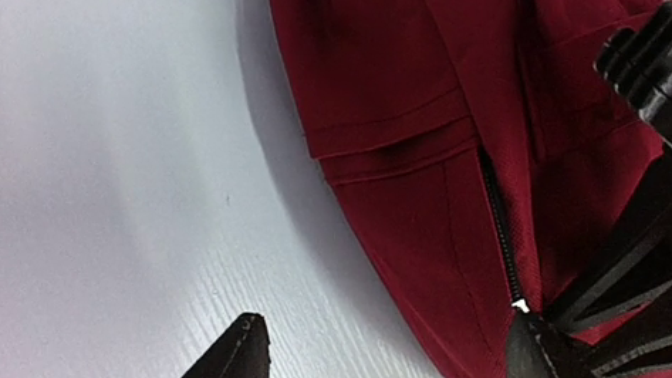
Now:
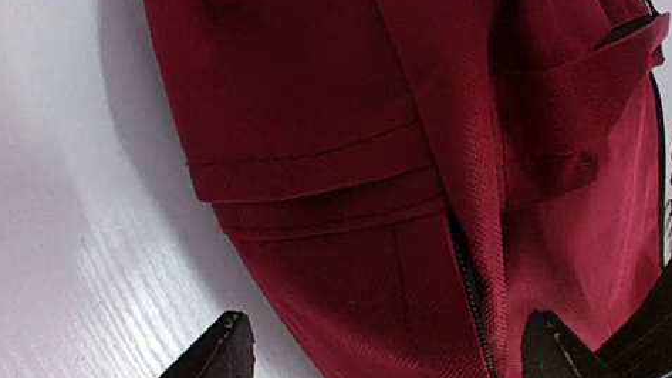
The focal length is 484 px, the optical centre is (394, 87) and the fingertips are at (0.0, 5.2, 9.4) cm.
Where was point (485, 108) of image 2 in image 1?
[509, 74]
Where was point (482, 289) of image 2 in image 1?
[505, 203]
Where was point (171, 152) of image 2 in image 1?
[293, 143]
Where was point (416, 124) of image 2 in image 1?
[458, 89]
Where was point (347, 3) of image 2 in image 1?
[412, 15]
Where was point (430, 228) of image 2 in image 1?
[466, 160]
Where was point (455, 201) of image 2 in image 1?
[484, 137]
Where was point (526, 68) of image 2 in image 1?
[545, 47]
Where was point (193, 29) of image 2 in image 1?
[314, 44]
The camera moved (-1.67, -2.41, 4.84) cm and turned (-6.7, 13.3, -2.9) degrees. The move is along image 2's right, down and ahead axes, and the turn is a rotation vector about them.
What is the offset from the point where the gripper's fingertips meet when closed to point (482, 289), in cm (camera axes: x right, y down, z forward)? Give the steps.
Same point in image 1: (505, 203)
Lens distortion: significant, but it mostly cancels in the depth
Corrected for the turn = (505, 203) rotated by (6.7, -13.3, 2.9) degrees = (385, 145)
Disparity in y = 145 - 289 = -144 px
Pixels from centre = 145 - 87 = 58 px
Depth = (focal length × move down - pixels from centre × move ahead) / disparity = (484 × (-2.41) - 58 × 4.84) / (-144) = (-1166.44 - 280.72) / (-144) = -1447.16 / (-144) = 10.0 cm
Right of the camera ≈ 2.0 cm
Down from the camera ≈ 4.5 cm
Offset = (right, down, depth) - fingertips = (2.0, 4.5, 10.0) - (0.0, 5.2, 9.4) = (2.0, -0.7, 0.6) cm
Would closing now pinch that exact spot? maybe
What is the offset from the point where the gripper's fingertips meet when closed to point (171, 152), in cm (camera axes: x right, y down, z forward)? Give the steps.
Same point in image 1: (293, 143)
Lens distortion: significant, but it mostly cancels in the depth
Corrected for the turn = (293, 143) rotated by (6.7, -13.3, 2.9) degrees = (167, 80)
Disparity in y = 80 - 152 = -72 px
Pixels from centre = 80 - 87 = -7 px
Depth = (focal length × move down - pixels from centre × move ahead) / disparity = (484 × (-2.41) - (-7) × 4.84) / (-72) = (-1166.44 - (-33.88)) / (-72) = -1132.56 / (-72) = 15.7 cm
Right of the camera ≈ -7.8 cm
Down from the camera ≈ 2.3 cm
Offset = (right, down, depth) - fingertips = (-7.8, 2.3, 15.7) - (0.0, 5.2, 9.4) = (-7.8, -2.9, 6.3) cm
Would closing now pinch that exact spot? no
